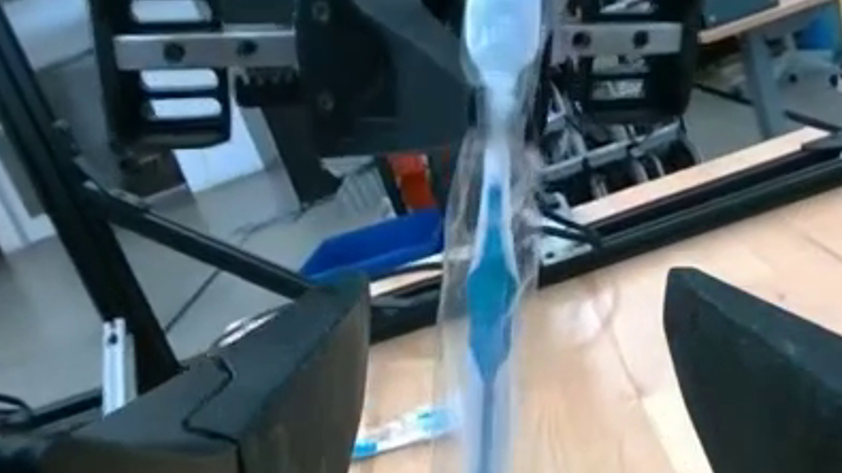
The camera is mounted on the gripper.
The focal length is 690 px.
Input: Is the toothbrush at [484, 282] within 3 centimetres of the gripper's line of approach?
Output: yes
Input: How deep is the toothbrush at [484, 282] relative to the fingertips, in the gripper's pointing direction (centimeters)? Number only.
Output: 3.0
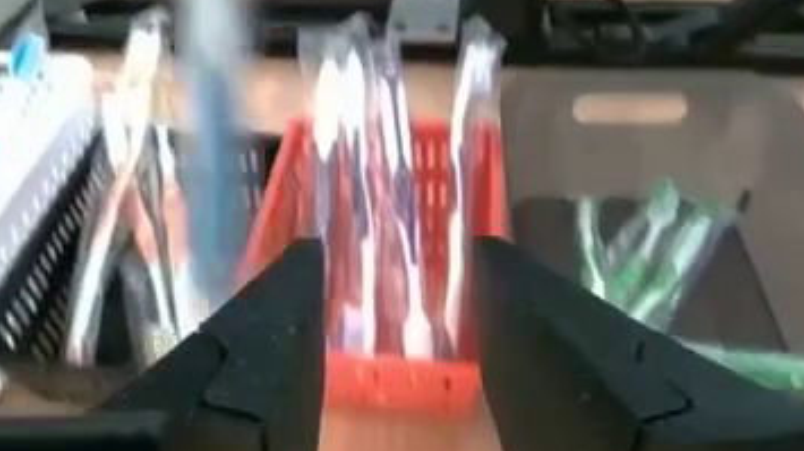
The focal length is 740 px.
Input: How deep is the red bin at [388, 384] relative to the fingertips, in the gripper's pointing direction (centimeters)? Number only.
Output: 15.0
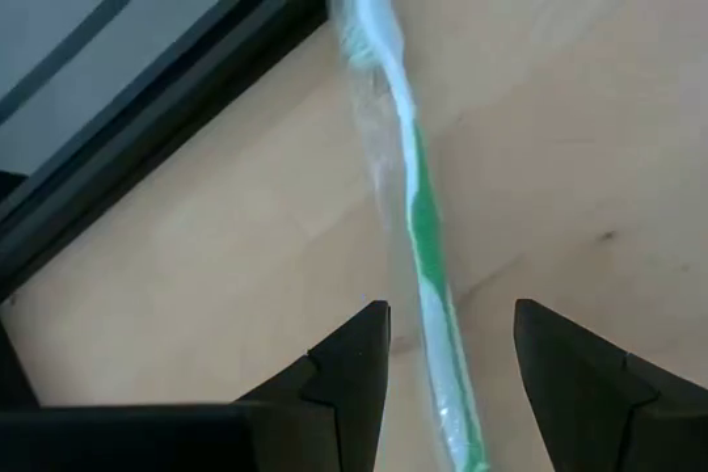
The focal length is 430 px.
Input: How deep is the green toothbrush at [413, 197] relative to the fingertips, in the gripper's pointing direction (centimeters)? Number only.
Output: 4.3
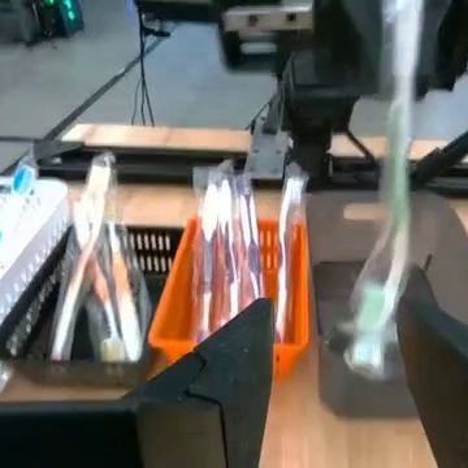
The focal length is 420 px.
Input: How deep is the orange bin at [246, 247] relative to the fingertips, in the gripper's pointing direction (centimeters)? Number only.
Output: 25.7
